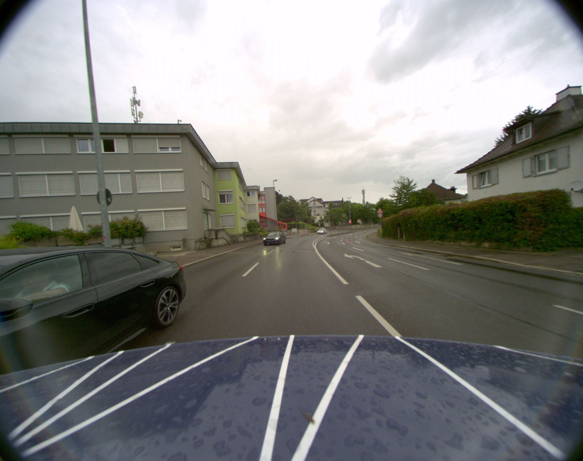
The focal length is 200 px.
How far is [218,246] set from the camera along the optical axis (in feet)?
70.5

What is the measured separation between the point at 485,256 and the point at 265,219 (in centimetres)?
4410

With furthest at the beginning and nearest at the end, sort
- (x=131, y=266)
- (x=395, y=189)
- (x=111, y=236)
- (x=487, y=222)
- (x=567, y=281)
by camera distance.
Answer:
(x=395, y=189) > (x=111, y=236) > (x=487, y=222) > (x=567, y=281) > (x=131, y=266)

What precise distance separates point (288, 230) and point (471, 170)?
35.3 meters

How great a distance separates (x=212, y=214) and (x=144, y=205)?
808 centimetres

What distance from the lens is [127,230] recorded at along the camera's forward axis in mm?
14525

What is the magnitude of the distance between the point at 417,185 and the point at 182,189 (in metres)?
28.2

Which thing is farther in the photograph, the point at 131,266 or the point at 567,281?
the point at 567,281

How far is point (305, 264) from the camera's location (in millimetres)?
10134

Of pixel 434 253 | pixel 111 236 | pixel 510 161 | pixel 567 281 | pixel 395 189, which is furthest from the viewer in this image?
pixel 395 189

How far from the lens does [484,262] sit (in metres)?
8.46

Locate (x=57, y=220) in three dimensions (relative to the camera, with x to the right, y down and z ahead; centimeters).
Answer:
(-1827, -91, 1594)

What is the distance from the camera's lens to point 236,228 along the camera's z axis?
27.6 m

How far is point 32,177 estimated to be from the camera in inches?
613

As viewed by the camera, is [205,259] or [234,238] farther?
[234,238]

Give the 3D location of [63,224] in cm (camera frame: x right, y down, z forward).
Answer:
(-1790, -61, 1600)

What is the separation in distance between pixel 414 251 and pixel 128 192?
72.5 feet

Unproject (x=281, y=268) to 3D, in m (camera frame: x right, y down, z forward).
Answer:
(-0.47, 1.59, 9.09)

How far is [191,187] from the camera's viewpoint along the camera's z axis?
57.6 ft

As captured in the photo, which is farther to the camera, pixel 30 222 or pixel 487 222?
pixel 30 222

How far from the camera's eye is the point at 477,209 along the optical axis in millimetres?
10521

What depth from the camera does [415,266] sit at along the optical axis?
8.72 metres

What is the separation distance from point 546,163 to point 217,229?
2855cm
